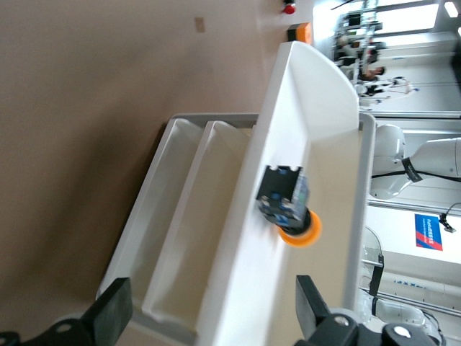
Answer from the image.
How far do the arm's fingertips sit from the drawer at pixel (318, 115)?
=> 8.7in
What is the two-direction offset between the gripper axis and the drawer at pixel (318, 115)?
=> 4.1in right and 4.6in up
